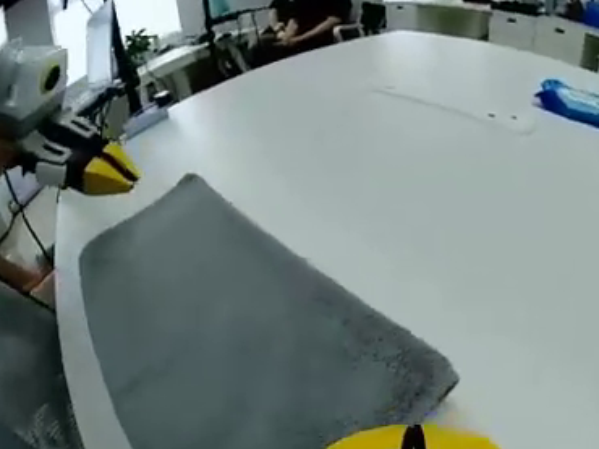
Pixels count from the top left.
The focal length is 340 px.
the spot at pixel column 509, row 55 depth from viewpoint ... 0.705 m
the spot at pixel column 222, row 414 depth from viewpoint ... 0.183 m
the spot at pixel column 303, row 386 depth from viewpoint ... 0.185 m
the spot at pixel column 334, row 232 depth from viewpoint ... 0.284 m
the spot at pixel column 191, row 277 depth from viewpoint ... 0.283 m
the spot at pixel column 143, row 111 depth from viewpoint ... 0.738 m
spatial distance the spot at pixel column 303, row 386 to the spot at pixel column 583, row 344 ... 0.181 m
